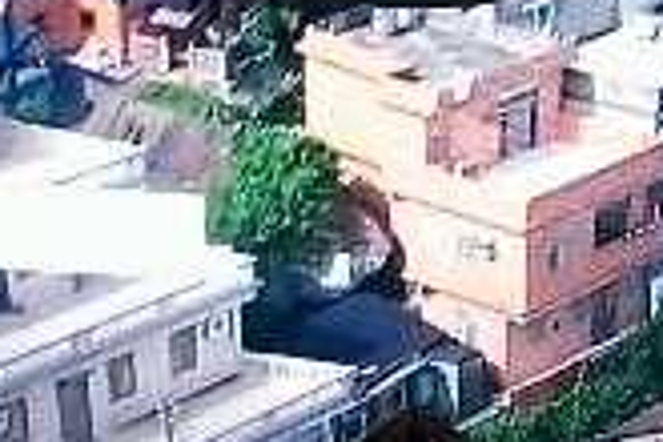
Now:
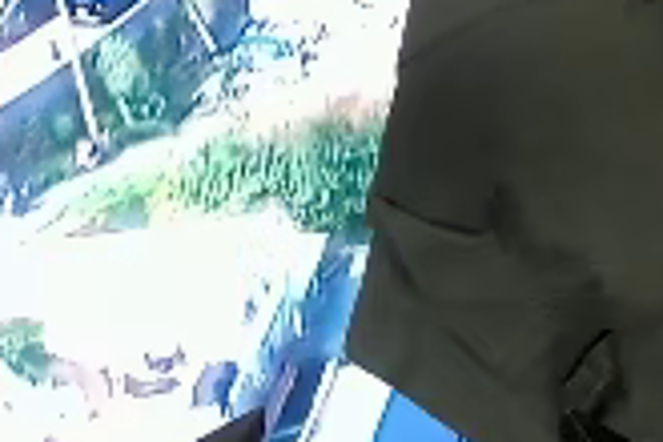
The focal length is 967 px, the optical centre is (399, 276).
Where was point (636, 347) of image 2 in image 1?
out of view
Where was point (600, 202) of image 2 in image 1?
out of view
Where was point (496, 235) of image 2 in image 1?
out of view
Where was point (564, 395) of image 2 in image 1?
out of view
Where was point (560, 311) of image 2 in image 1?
out of view
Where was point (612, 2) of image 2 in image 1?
out of view
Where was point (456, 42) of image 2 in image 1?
out of view
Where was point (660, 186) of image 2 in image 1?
out of view
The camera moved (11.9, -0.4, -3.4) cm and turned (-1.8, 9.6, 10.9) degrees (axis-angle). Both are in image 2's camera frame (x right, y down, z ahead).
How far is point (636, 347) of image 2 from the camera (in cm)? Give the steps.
Same point in image 1: out of view, so can't triangulate
Depth ~ 43.9 cm
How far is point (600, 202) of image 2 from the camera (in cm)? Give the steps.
Same point in image 1: out of view, so can't triangulate
Depth ~ 41.5 cm
